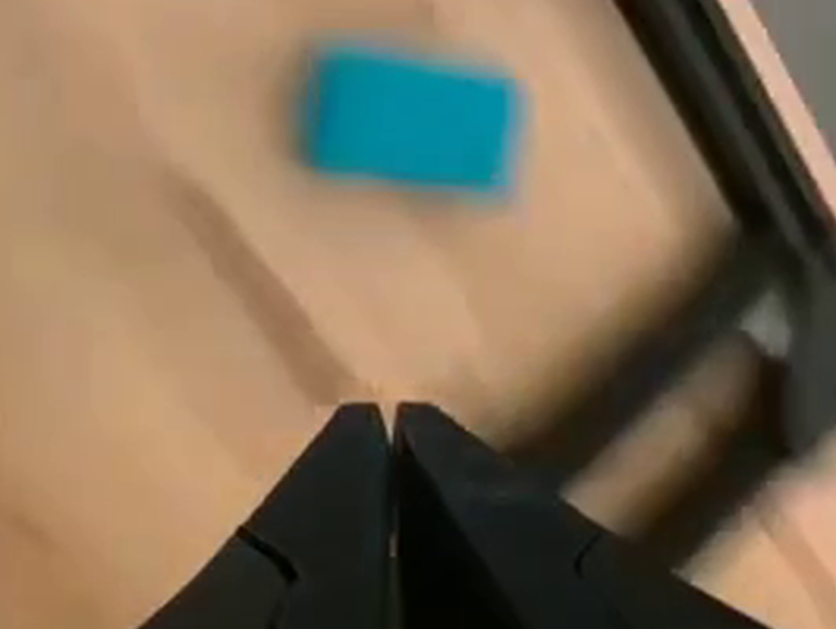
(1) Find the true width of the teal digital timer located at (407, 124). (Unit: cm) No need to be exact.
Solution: 4 cm.
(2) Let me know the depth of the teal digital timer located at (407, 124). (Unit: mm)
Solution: 298 mm.
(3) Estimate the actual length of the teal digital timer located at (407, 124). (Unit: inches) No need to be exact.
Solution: 3 in.
